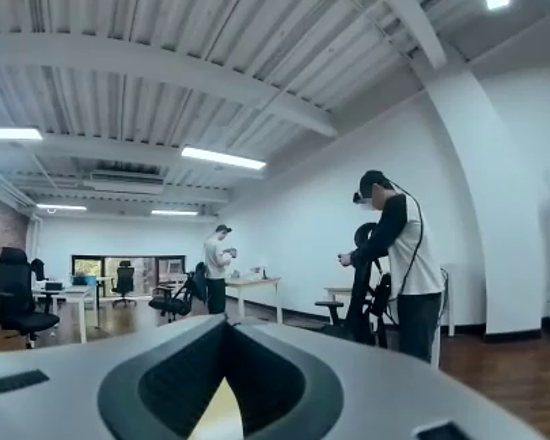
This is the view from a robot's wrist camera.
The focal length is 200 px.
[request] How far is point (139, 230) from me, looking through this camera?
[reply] Around 4.46 m.
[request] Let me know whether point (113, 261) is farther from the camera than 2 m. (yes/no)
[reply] Yes.
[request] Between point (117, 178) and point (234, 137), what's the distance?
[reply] Around 2.19 m.
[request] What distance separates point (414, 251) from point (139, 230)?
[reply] Around 5.41 m.
